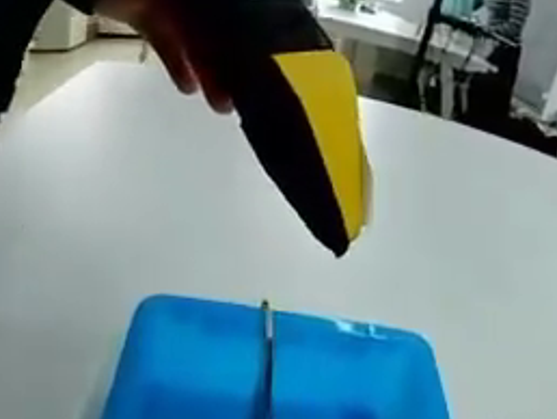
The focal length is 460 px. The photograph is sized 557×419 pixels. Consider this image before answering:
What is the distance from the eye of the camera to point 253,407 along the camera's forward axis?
19.0 centimetres

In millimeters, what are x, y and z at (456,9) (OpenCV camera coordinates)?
(696, -828, 1611)

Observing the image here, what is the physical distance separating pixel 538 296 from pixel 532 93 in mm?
4199

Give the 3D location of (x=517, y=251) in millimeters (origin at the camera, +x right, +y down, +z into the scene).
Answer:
(223, 30, 386)

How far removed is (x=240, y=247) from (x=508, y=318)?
0.20m

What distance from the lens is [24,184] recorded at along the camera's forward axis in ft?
1.08

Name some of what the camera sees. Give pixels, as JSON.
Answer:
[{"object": "tweezers", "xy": [268, 389]}]

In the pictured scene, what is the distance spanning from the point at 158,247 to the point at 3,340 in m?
0.12

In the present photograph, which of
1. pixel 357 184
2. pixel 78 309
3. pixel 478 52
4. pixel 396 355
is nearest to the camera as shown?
pixel 357 184

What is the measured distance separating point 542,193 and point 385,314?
0.41 metres

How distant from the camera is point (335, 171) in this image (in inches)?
3.88

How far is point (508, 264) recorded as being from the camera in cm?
36.0

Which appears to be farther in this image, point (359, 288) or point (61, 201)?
point (61, 201)

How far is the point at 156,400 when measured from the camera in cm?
18.3

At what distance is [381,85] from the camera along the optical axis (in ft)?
8.95

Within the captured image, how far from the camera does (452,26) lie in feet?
5.46

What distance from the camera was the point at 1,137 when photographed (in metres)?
0.40
